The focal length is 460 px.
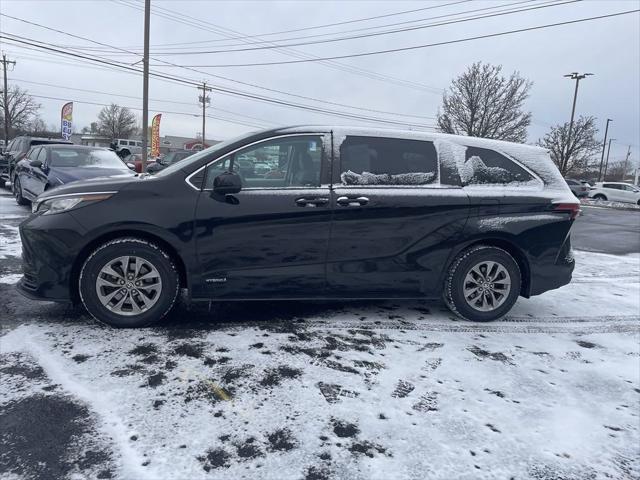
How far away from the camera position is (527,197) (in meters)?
4.30

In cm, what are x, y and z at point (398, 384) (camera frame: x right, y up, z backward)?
(51, -94, -302)

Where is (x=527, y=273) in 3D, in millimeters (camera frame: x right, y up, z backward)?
(1979, -319, -4402)

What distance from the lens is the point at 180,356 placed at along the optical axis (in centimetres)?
326

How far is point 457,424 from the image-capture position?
2607 millimetres

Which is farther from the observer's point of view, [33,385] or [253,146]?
[253,146]

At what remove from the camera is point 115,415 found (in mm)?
2520

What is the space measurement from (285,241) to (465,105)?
37.1 m

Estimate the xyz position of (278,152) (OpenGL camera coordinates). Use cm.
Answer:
(-35, 74, -392)

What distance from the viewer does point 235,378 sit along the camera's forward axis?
2.98m

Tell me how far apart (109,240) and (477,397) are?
117 inches

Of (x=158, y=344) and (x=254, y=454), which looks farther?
(x=158, y=344)

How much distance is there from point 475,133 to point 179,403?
123 ft

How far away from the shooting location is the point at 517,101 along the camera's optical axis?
3650 cm

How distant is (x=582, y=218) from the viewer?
17.9 meters

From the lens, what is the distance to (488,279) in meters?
4.32

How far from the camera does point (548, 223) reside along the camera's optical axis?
433 cm

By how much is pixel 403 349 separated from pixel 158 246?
2.13m

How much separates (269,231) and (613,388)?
2.77m

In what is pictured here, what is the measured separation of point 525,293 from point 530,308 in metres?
0.61

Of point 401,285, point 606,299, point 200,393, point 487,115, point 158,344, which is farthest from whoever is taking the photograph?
point 487,115

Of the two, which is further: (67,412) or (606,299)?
(606,299)

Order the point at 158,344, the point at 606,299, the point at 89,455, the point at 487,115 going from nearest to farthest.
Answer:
the point at 89,455 → the point at 158,344 → the point at 606,299 → the point at 487,115
